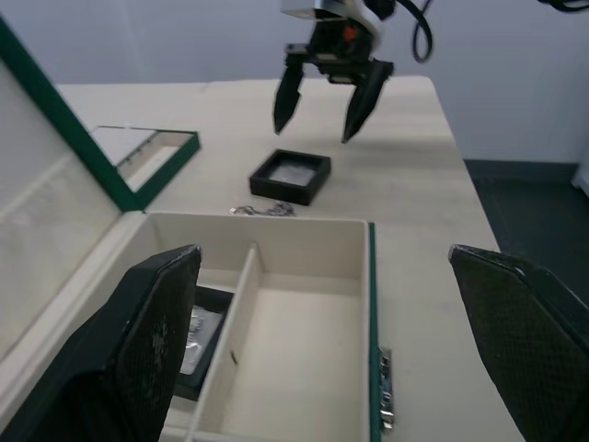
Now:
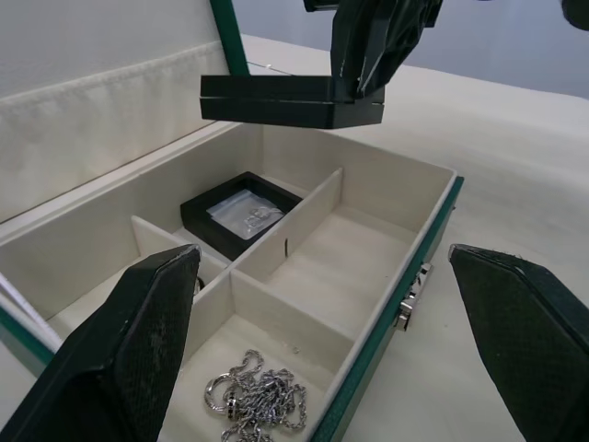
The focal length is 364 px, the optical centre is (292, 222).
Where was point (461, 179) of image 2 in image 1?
[372, 225]
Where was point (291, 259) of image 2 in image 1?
[241, 365]
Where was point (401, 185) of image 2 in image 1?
[319, 244]
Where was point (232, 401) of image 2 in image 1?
out of view
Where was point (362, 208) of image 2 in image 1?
[288, 272]
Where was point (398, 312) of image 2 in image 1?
[380, 420]
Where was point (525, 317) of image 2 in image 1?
on the gripper
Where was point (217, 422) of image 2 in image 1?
out of view
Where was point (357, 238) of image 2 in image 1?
[297, 309]
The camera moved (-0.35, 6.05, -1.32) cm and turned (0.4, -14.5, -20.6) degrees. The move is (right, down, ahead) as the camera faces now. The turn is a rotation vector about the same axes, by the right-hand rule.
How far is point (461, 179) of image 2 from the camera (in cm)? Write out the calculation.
Same point in image 1: (372, 225)
Lens distortion: small
Corrected for the turn = (372, 225) rotated by (-0.4, 14.5, 20.6) degrees = (467, 276)
Shift in y = 276 - 179 = 97 px
Pixels from centre = 276 - 222 = 54 px
Depth = (focal length * move down - pixels from centre * move ahead) / shift = (364 * 6.05 - 54 * (-1.32)) / 97 = (2202.2 - (-71.28)) / 97 = 2273.48 / 97 = 23.4 cm
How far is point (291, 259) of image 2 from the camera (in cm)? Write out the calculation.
Same point in image 1: (241, 365)
Lens distortion: small
Corrected for the turn = (241, 365) rotated by (-0.4, 14.5, 20.6) degrees = (285, 355)
Shift in y = 355 - 259 = 96 px
Pixels from centre = 355 - 222 = 133 px
Depth = (focal length * move down - pixels from centre * move ahead) / shift = (364 * 6.05 - 133 * (-1.32)) / 96 = (2202.2 - (-175.56)) / 96 = 2377.76 / 96 = 24.8 cm
